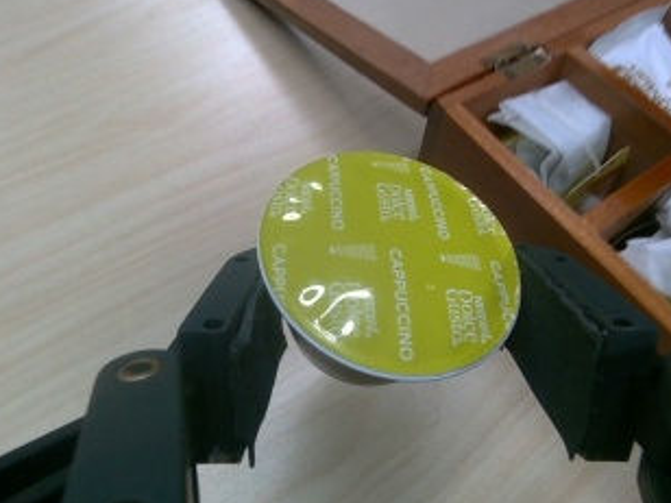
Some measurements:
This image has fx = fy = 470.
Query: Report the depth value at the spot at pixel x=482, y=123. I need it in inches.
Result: 6.7 in
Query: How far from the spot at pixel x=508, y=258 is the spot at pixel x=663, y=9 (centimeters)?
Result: 18.2 cm
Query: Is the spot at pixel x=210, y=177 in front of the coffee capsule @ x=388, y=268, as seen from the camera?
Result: no
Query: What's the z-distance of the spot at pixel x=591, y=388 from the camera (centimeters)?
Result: 7.0 cm
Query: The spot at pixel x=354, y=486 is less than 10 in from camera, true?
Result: yes
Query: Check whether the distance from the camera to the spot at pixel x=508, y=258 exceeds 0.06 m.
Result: yes
